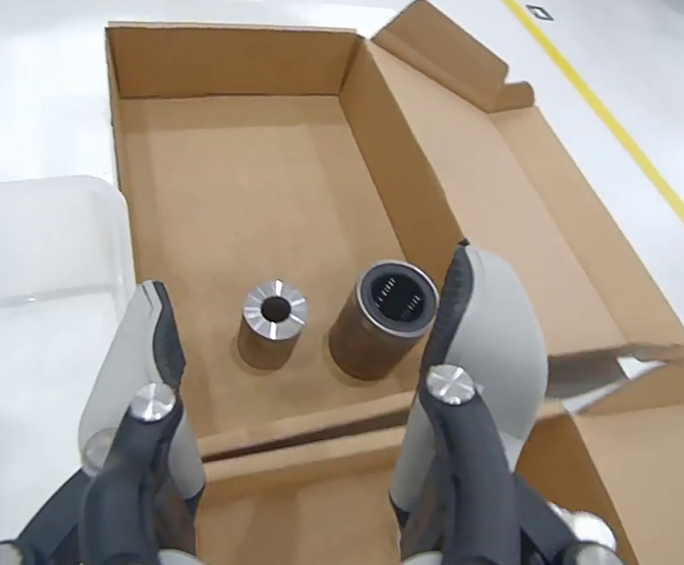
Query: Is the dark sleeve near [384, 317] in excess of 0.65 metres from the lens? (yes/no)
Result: No
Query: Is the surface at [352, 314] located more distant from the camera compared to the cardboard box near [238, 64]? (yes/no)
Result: No
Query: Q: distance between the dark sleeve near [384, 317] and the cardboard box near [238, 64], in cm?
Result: They're about 26.8 centimetres apart.
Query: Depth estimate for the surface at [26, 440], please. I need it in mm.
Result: 252 millimetres or so.
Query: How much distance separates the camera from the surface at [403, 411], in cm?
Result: It's 24.7 centimetres away.
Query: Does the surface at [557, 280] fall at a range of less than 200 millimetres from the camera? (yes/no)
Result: No
